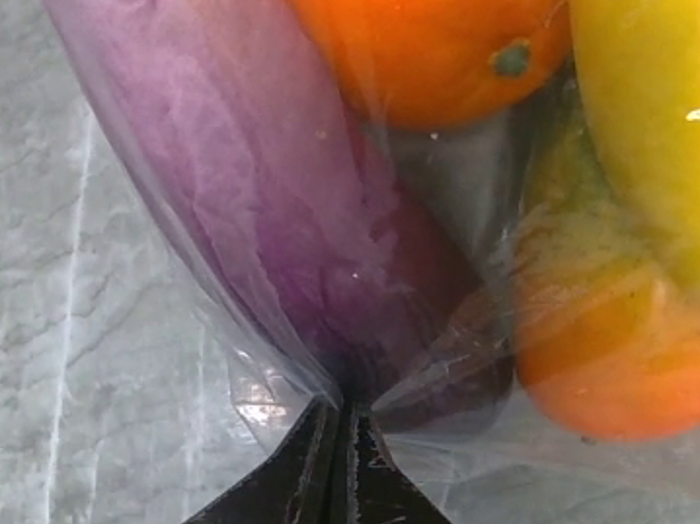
(1) Measured from the camera, is the spot at (496, 491) farther than the spot at (439, 170)?
Solution: Yes.
(2) For the spot at (445, 150) and the spot at (326, 176), whose distance to the camera is larger?
Solution: The spot at (445, 150) is deeper.
(3) From where the camera sits, does the spot at (624, 493) lie nearer than the spot at (344, 139)?
Solution: No.
(4) Find the distance between the spot at (326, 176) and the spot at (496, 491). Use centimetres.
Solution: The distance is about 11.4 centimeters.
